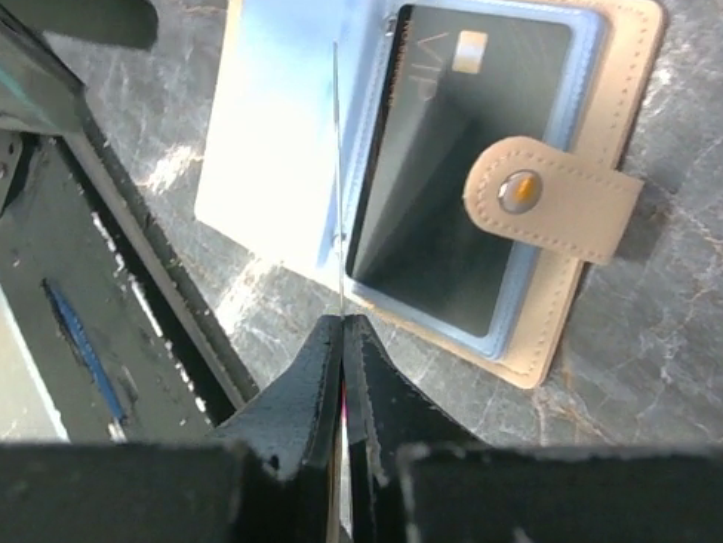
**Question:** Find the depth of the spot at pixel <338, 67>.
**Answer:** The spot at pixel <338, 67> sits about 0.207 m away.

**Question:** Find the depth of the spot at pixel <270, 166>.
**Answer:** The spot at pixel <270, 166> sits about 0.233 m away.

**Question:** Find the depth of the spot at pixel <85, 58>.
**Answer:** The spot at pixel <85, 58> sits about 0.321 m away.

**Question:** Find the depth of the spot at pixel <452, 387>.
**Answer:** The spot at pixel <452, 387> sits about 0.199 m away.

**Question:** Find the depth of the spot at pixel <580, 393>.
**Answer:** The spot at pixel <580, 393> sits about 0.173 m away.

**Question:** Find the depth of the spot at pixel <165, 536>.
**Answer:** The spot at pixel <165, 536> sits about 0.030 m away.

